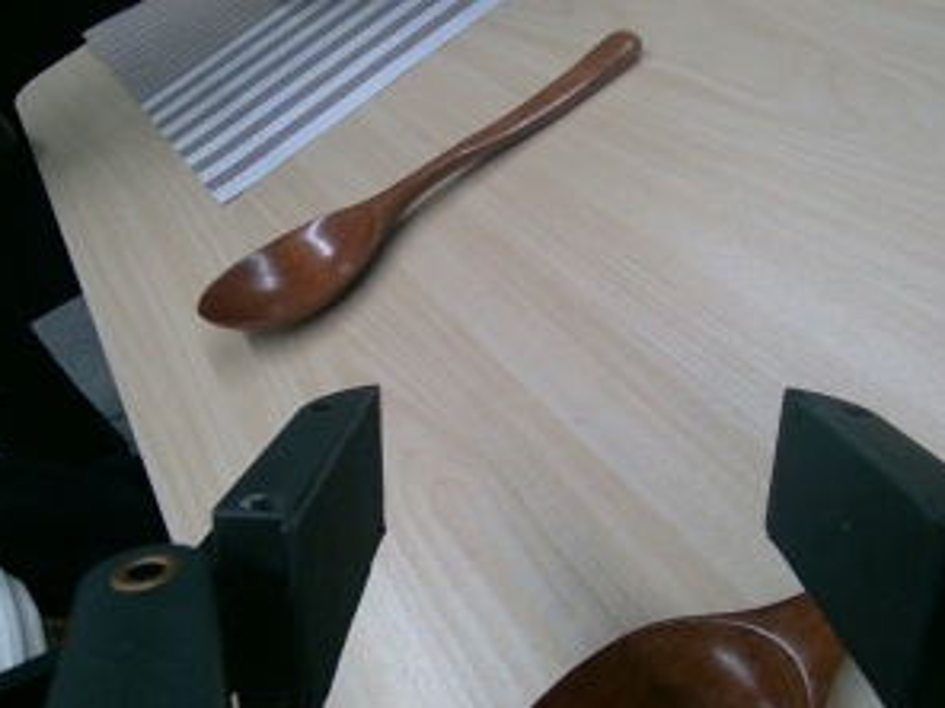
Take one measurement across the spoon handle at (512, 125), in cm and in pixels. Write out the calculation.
Actual size: about 10.8 cm
Edges: (394, 207), (638, 39)
Size in the image = sqrt((638 - 394)^2 + (207 - 39)^2) = 296 px
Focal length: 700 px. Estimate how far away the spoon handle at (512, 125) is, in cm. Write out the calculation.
Depth = focal length * actual size / size in the image = 700 * 10.8 / 296 = 25.5 cm
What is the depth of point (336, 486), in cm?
8.0
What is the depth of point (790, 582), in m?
0.139
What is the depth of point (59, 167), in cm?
37.9
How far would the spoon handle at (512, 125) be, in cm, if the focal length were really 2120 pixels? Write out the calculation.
Depth = focal length * actual size / size in the image = 2120 * 10.8 / 296 = 77.4 cm
